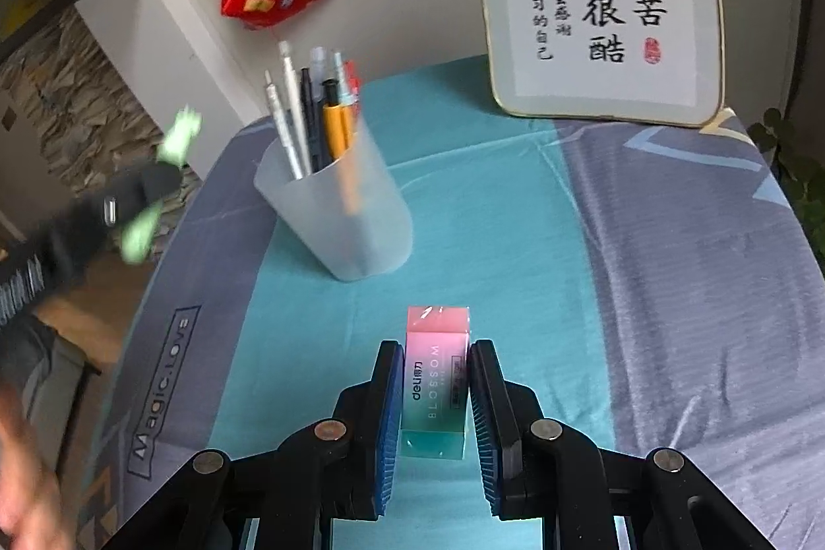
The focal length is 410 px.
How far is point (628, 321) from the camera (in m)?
0.194
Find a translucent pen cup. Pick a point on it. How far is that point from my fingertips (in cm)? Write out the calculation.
Where the fingertips would meet: pixel (439, 359), depth ≈ 12.9 cm
Translucent pen cup: pixel (348, 212), depth ≈ 22.5 cm
Forward = object depth - fingertip depth = 22.5 - 12.9 = 9.6 cm
Right of the fingertips ≈ -5.0 cm
Down from the fingertips ≈ -5.6 cm
Total distance = sqrt(forward^2 + right^2 + down^2) = sqrt(9.6^2 + (-5.0)^2 + (-5.6)^2) = 12.2 cm
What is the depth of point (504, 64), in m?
0.308
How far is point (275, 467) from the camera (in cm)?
6.5
